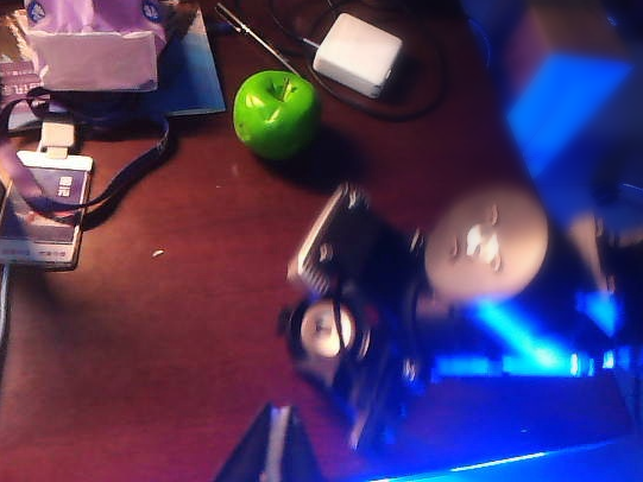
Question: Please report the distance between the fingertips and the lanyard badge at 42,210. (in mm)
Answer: 413 mm

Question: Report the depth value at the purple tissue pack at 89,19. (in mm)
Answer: 442 mm

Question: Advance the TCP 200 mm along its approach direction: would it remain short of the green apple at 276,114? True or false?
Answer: true

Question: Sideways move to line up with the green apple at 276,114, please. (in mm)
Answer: left: 42 mm

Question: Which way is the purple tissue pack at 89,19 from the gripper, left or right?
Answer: left

